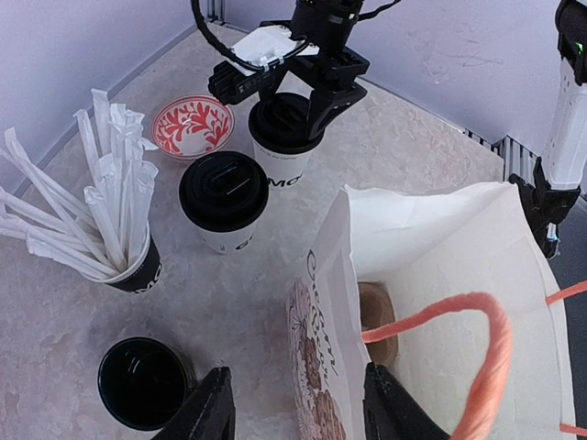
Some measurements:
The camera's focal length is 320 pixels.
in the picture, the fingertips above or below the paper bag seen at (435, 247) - below
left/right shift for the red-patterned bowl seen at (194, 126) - 148 millimetres left
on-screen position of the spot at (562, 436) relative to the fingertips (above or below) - below
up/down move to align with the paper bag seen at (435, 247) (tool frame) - 37 millimetres down
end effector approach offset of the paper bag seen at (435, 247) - 142 millimetres
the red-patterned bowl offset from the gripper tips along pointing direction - 410 millimetres
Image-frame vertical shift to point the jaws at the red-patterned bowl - up
